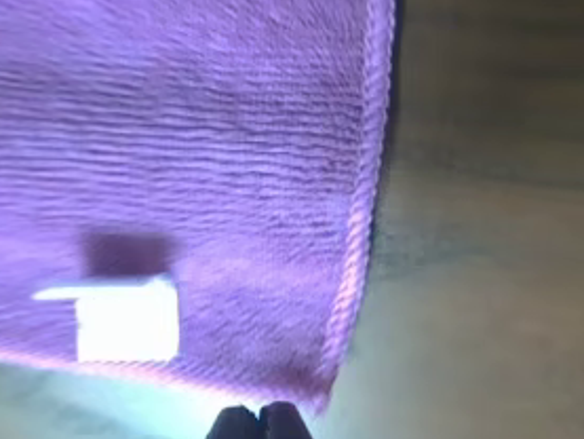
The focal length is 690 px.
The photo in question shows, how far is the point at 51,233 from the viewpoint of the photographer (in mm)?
143

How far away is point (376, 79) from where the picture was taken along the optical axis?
4.94 inches

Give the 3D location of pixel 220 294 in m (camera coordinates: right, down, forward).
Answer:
(-0.015, 0.016, 0.143)

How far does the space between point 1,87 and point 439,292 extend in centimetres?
9.8

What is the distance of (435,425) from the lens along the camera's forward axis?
0.489 feet

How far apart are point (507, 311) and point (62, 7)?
105 mm

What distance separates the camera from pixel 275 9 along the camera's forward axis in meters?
0.124

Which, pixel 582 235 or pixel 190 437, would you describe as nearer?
pixel 582 235

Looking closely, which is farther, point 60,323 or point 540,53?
point 60,323

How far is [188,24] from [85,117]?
1.12 inches

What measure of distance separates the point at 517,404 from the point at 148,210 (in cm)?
8.6

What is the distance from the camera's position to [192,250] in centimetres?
14.0

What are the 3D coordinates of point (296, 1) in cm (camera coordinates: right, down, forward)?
(0.1, -3.9, 12.3)

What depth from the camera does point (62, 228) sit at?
142 mm

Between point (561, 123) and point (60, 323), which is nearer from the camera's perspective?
point (561, 123)

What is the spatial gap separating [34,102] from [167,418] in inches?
3.04

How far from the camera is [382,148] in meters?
0.130

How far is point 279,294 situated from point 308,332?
10 millimetres

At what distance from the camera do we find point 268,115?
12.9 cm

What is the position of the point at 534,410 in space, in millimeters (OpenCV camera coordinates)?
(50, 39, 145)

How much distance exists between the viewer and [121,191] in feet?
0.452
